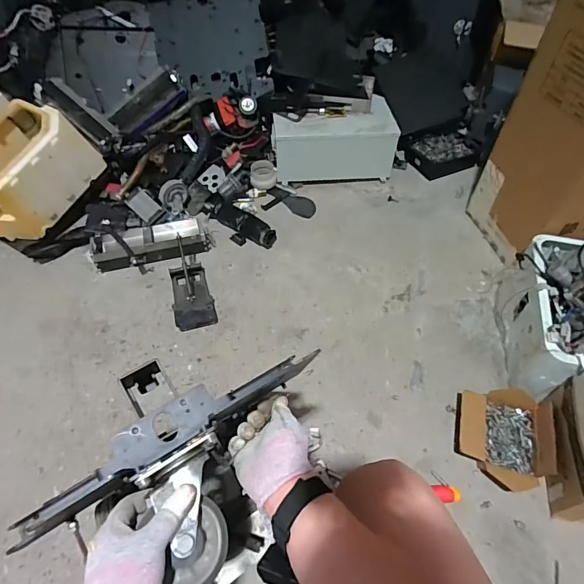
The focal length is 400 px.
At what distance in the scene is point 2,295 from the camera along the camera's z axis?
1212mm

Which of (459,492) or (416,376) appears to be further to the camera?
(416,376)

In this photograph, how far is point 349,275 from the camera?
123.5 cm

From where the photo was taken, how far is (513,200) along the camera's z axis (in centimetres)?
112.5

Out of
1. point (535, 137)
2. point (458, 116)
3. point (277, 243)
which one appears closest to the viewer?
point (535, 137)

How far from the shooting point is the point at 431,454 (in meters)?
0.902

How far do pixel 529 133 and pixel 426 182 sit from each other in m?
0.446

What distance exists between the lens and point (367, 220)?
1391 millimetres

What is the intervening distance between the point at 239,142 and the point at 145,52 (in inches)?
19.55

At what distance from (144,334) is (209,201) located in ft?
1.750

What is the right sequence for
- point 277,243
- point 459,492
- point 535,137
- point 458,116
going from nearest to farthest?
1. point 459,492
2. point 535,137
3. point 277,243
4. point 458,116

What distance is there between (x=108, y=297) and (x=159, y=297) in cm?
14.6

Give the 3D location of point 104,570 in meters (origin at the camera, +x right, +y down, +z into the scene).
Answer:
(-0.165, 0.244, 0.351)

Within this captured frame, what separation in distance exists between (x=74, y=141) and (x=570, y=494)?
1573 millimetres

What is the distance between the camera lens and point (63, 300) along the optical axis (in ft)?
3.873

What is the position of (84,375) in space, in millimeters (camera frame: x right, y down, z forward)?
(-523, 211, 1009)

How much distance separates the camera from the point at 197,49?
148.5 cm

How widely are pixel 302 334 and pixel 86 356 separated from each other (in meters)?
0.587

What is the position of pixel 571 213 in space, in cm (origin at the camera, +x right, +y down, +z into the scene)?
(70.8, -19.7, 101.1)

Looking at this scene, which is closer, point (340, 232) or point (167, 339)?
point (167, 339)

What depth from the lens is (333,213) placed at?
4.611 feet

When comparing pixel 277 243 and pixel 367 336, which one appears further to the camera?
pixel 277 243

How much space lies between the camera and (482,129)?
1505mm
